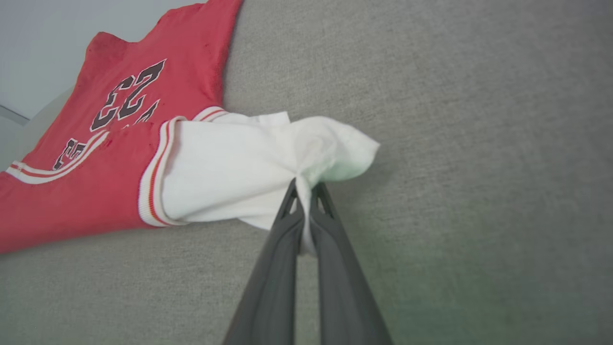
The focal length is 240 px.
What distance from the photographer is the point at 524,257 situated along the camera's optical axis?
8.8 centimetres

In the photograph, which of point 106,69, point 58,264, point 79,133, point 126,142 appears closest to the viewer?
point 126,142

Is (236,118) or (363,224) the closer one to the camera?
(363,224)

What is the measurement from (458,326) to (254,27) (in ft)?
0.874

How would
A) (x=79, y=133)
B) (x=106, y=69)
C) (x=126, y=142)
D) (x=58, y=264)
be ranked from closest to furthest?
1. (x=126, y=142)
2. (x=58, y=264)
3. (x=79, y=133)
4. (x=106, y=69)

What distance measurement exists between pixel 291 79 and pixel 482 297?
0.162m

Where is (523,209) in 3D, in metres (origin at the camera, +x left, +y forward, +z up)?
(-0.092, 0.094, -0.017)

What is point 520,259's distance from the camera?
0.291 feet

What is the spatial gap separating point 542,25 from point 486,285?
0.146m

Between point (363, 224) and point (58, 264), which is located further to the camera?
point (58, 264)

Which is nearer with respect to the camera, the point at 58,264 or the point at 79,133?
the point at 58,264

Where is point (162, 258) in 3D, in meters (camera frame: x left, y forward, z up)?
(0.093, 0.150, -0.058)

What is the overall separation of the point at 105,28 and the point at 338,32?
2.128 ft

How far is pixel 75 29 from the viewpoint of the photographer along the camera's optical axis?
20.51 inches

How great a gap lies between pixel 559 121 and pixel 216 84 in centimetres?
21.7

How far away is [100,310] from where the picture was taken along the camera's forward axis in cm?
15.5

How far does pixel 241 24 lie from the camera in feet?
0.787

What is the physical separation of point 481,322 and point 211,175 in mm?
142

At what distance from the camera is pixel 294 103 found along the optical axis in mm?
157

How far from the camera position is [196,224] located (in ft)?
0.489

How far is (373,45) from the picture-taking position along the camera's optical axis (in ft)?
0.511

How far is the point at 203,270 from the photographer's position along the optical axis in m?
0.137

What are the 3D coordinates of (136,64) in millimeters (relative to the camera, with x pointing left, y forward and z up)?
(209, 281, 131)
